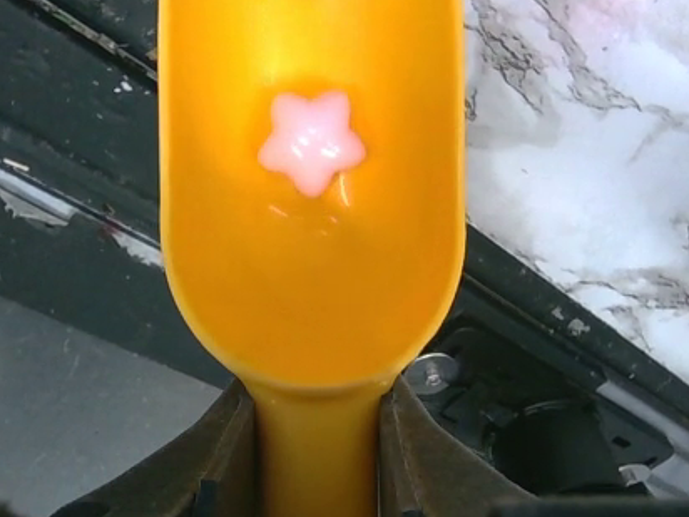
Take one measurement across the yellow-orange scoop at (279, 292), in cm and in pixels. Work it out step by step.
Physical span ≈ 5.0 cm
Opposite edges: (173, 292), (454, 292)
Apparent span = 454 - 173 = 281 px
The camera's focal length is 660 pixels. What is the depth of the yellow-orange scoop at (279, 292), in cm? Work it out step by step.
Distance = focal length * physical span / apparent span = 660 * 5.0 / 281 = 11.7 cm
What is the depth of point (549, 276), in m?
0.32
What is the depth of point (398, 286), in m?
0.12
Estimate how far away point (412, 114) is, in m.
0.11
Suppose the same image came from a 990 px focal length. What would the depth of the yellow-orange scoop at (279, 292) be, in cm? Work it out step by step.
Distance = focal length * physical span / apparent span = 990 * 5.0 / 281 = 17.6 cm
